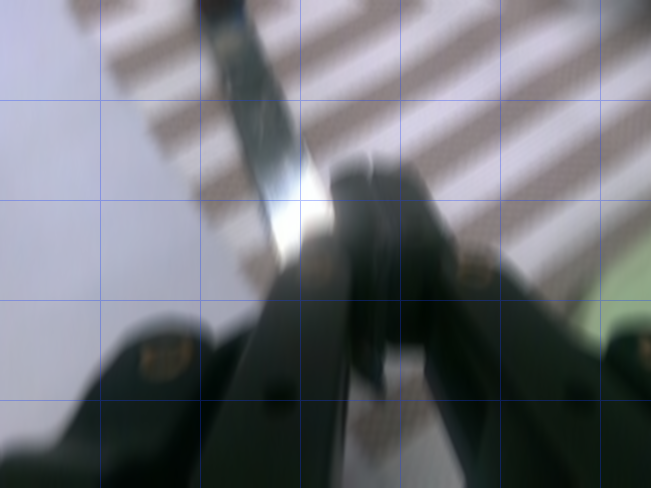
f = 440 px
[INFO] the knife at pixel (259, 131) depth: 4.6 inches
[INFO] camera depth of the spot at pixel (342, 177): 3.9 inches
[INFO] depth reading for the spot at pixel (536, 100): 4.7 inches
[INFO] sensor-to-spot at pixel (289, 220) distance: 4.3 inches
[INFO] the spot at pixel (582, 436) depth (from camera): 1.8 inches
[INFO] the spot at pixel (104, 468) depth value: 1.7 inches
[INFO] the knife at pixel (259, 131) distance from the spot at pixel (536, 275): 3.1 inches
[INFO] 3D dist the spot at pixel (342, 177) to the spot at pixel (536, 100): 2.5 inches
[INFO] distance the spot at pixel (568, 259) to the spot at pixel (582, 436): 2.9 inches
